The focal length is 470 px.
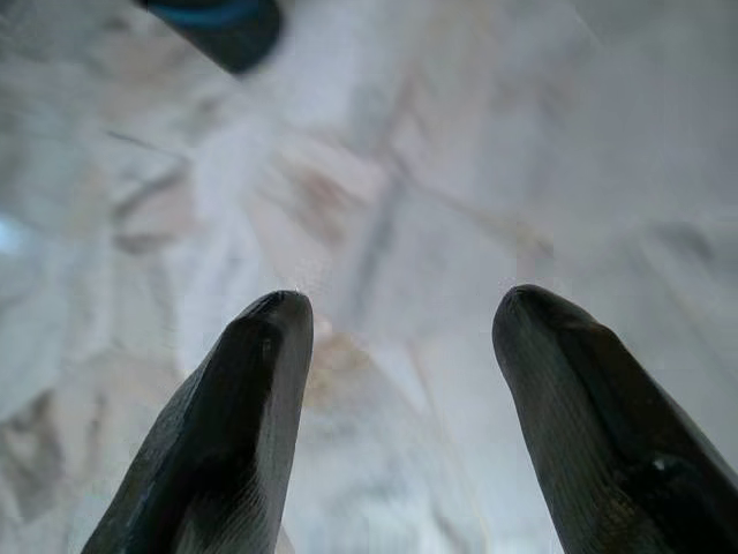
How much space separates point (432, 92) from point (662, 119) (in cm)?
42.0

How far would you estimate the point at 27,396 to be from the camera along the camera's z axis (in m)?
1.186

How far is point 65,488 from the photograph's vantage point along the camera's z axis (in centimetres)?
105.5

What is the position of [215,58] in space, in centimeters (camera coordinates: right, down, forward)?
(-37.9, -51.9, 110.1)

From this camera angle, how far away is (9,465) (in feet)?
3.803

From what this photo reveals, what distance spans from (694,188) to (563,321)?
0.954 metres

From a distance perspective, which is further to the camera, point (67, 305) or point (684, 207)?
point (67, 305)

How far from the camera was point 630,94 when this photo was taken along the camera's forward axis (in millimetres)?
857

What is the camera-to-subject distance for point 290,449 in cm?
7.9

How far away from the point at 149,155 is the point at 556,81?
0.959 metres

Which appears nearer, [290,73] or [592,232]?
[592,232]

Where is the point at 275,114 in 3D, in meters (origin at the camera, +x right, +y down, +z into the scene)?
(-0.217, -0.351, 1.009)

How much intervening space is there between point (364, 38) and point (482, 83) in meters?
0.264

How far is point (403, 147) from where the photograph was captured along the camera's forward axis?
887 mm

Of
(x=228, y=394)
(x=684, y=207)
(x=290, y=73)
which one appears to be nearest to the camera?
(x=228, y=394)

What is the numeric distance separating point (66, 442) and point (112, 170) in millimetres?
682

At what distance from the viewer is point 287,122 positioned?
38.99 inches

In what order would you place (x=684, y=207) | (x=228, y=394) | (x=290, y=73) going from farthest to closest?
(x=290, y=73) > (x=684, y=207) > (x=228, y=394)

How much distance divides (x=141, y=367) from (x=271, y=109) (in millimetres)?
632

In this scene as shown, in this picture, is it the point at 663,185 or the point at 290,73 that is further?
the point at 290,73

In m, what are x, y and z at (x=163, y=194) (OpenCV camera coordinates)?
(-0.506, -0.199, 1.113)

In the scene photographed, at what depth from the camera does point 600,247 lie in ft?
2.767

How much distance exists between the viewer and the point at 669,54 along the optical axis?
85.8cm
